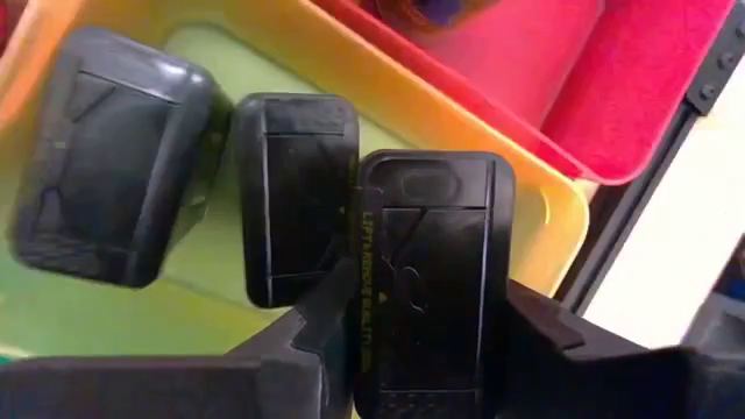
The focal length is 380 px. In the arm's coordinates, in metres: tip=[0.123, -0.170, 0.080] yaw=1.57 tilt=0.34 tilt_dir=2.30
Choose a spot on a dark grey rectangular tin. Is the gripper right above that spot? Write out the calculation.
Dark grey rectangular tin: pixel (431, 262)
Going straight down, the gripper lands at: (357, 227)
Gap right in the picture ≈ -0.008 m, after correcting for the viewing angle (in raw pixels, the point is right of the landing spot)
Gap up in the picture ≈ 0.013 m, after correcting for the viewing angle (in raw pixels, the point is below the landing spot)
Picture right, in the arm's axes = (cos(yaw), sin(yaw)) = (cos(1.57), sin(1.57)) = (0.001, 1.000)
Picture up, in the arm's axes = (-sin(yaw), cos(yaw)) = (-1.000, 0.001)
Move = gap right × picture right + gap up × picture up = -0.008 × (0.001, 1.000) + 0.013 × (-1.000, 0.001) = (-0.013, -0.008) m
Target = tip + move = (0.123, -0.170) + (-0.013, -0.008) = (0.110, -0.178) m
Length of the move = √((-0.013)² + (-0.008)²) = 0.015 m
Lined up (within 0.02 m)? 0.015 < 0.02, so yes
